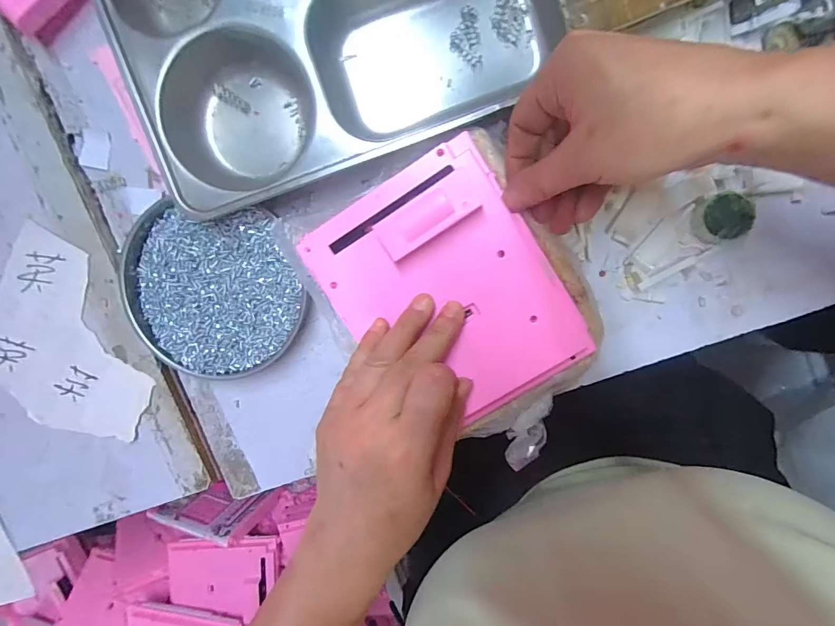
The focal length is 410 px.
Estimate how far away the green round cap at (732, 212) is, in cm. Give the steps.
Edge pixels: (702, 215), (755, 215)
True size ≈ 3.6 cm
Size in the image = 755 - 702 = 53 px
Depth = focal length * true size / size in the image = 410 * 3.6 / 53 = 27.8 cm
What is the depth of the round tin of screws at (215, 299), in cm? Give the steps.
Edge pixels: (120, 294), (309, 295)
True size ≈ 13.9 cm
Size in the image = sqrt((309 - 120)^2 + (295 - 294)^2) = 189 px
Depth = focal length * true size / size in the image = 410 * 13.9 / 189 = 30.2 cm
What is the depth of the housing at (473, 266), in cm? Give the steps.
Edge pixels: (382, 183), (526, 392)
True size ≈ 15.5 cm
Size in the image = sqrt((526 - 382)^2 + (392 - 183)^2) = 254 px
Depth = focal length * true size / size in the image = 410 * 15.5 / 254 = 25.0 cm
